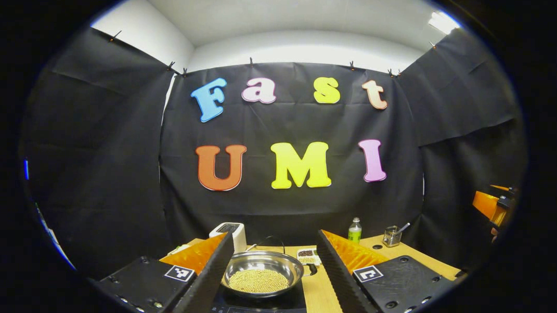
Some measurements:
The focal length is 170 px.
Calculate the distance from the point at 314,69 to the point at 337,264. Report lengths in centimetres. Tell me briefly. The straight-line distance between the point at 314,69 and the point at 337,264 is 122.6 centimetres.
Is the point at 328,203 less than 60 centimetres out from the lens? no
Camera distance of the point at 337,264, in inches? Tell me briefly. From the lens, the point at 337,264 is about 3.0 inches away.
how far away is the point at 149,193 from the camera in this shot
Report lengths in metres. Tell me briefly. From the lens, the point at 149,193 is about 0.717 metres away.
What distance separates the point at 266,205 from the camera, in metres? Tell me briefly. The estimated depth of the point at 266,205 from the camera is 0.857 metres.
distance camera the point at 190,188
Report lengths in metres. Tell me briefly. The estimated depth of the point at 190,188 from the camera is 0.871 metres.
